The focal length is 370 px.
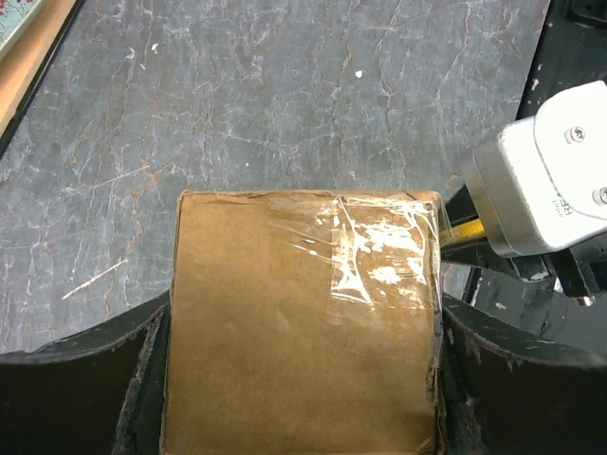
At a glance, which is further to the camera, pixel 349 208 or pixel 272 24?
pixel 272 24

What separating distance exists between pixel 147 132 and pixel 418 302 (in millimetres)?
334

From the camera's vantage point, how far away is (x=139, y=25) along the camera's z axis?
1.212 ft

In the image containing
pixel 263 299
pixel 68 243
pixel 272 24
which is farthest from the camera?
pixel 272 24

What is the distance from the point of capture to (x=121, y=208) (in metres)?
0.34

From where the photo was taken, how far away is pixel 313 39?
1.178 feet

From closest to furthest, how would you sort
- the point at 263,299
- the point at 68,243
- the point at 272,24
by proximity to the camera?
the point at 263,299 → the point at 68,243 → the point at 272,24

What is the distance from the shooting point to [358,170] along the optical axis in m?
0.34

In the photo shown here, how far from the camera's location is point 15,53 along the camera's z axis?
35.1cm

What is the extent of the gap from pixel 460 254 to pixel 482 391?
0.16 metres

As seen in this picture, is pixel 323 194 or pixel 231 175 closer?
pixel 323 194

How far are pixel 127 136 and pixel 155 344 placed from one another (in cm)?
31.6

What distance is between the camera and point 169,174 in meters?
0.34

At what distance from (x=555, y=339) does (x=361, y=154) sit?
0.23m

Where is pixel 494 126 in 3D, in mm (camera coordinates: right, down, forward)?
(171, -94, 339)

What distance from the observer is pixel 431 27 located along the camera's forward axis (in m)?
0.36

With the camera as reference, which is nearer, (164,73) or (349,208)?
(349,208)

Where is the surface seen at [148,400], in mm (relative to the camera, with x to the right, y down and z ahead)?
(-38, 40, 87)

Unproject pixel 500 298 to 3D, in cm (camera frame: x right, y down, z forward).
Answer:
(16.3, 5.9, 31.5)

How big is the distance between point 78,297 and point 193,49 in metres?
0.26

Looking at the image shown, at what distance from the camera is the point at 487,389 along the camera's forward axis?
7.3cm

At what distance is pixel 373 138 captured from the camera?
34.2cm
